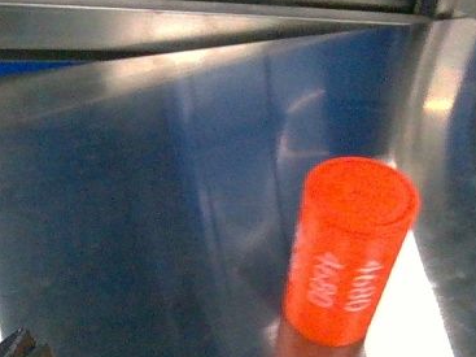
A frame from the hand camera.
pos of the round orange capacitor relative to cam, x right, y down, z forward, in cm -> [5.8, -1.0, 21.3]
